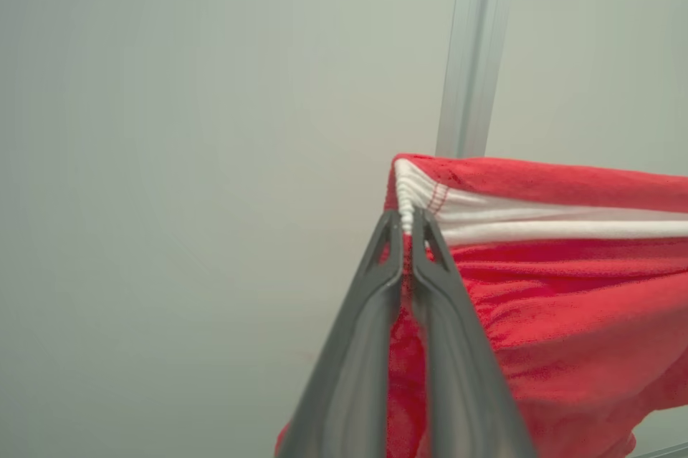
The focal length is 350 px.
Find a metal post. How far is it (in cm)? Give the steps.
Location: (470, 55)
Opposite edges: (448, 52), (501, 59)
Span in the image = √((501 - 448)² + (59 - 52)²) = 53 px
True span ≈ 6.9 cm
Distance from the camera = focal length × true span / span in the image = 350 × 6.9 / 53 = 45.6 cm
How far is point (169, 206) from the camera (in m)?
0.377
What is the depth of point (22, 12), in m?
0.306
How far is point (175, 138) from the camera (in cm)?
36.4
